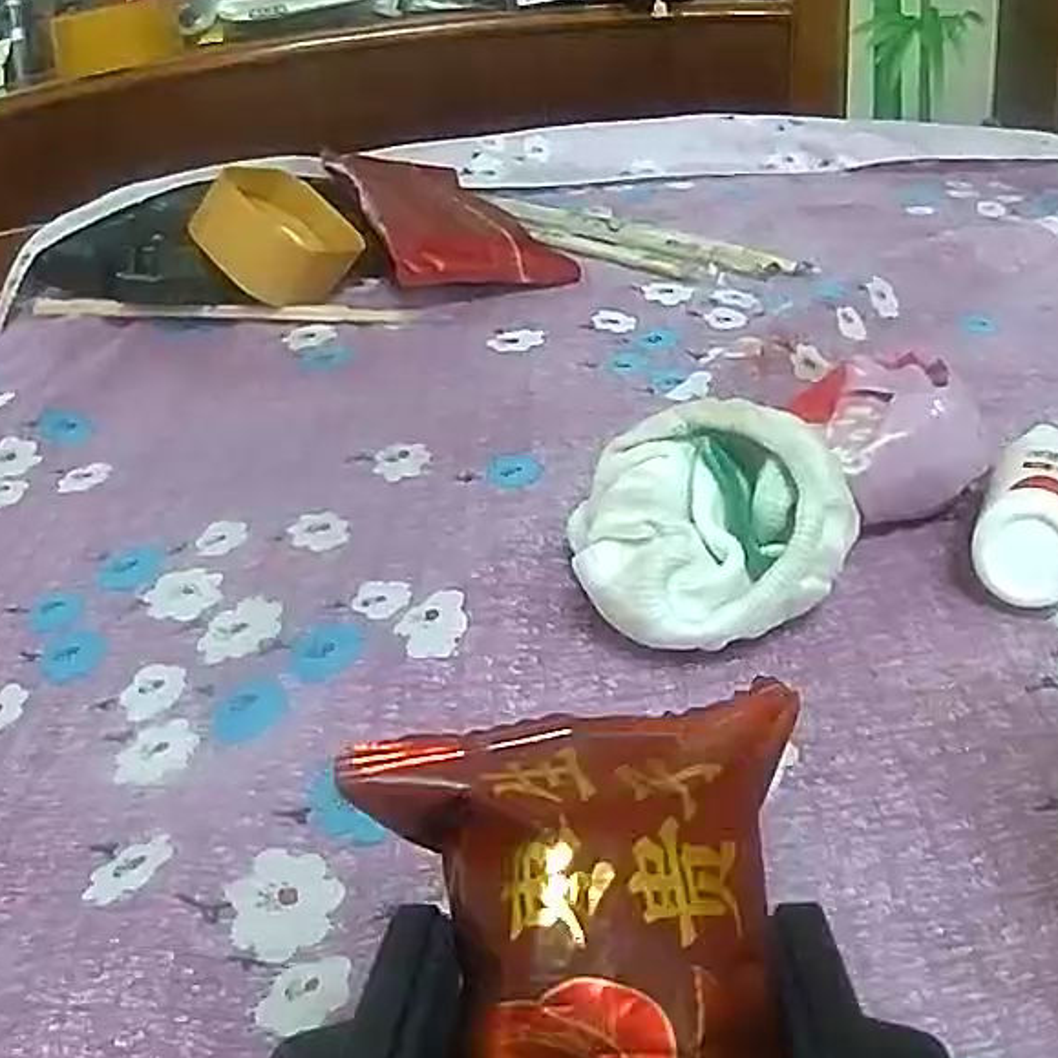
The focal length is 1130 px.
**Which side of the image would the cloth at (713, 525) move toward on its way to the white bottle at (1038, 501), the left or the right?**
Right.

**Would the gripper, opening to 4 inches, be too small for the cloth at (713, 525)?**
No.

